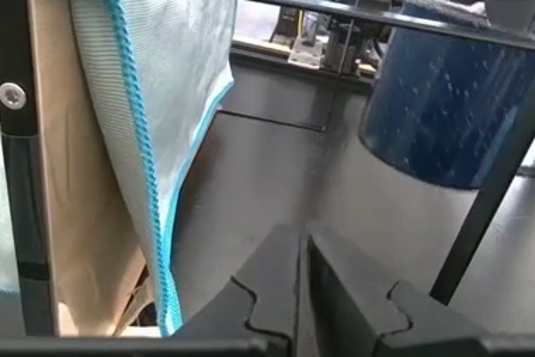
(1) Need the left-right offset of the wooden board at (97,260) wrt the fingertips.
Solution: 82 millimeters to the left.
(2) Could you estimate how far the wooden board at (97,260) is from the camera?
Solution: 197 millimeters.
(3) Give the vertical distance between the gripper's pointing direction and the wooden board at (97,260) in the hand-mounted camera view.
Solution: 50 millimeters down.
